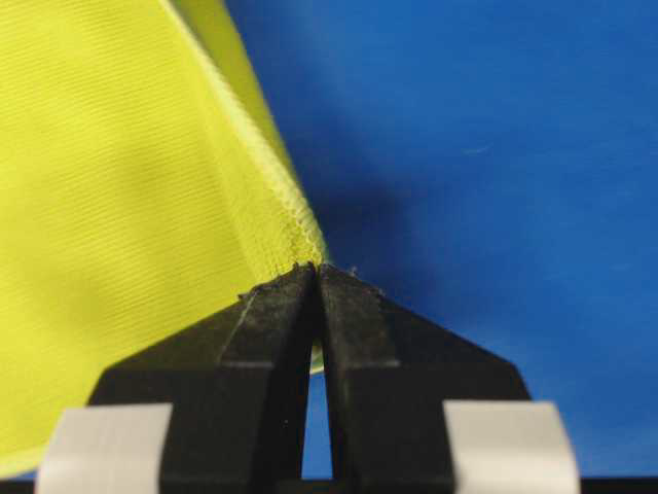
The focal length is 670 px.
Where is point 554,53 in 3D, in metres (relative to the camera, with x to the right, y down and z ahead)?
(0.087, -0.077, 0.251)

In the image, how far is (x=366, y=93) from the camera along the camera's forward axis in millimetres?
244

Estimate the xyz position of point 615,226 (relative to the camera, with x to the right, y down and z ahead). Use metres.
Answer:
(0.103, -0.010, 0.237)

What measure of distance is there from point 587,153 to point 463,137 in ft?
0.151

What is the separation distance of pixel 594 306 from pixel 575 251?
0.020 meters

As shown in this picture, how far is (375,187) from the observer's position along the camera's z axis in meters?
0.235

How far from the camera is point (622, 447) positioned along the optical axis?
0.710 ft

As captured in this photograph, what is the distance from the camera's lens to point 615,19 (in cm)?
25.4

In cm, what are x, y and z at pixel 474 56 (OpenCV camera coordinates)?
(5.6, -7.5, 24.9)

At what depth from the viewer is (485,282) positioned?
231 mm

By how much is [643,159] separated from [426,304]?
3.88 inches

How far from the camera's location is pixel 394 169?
23.7 cm

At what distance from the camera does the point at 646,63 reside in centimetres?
25.2

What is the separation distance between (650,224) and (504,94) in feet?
0.230

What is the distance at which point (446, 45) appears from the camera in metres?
0.249

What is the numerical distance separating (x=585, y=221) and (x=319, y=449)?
12.2cm

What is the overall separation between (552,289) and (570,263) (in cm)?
1.1

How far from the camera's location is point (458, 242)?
234 millimetres
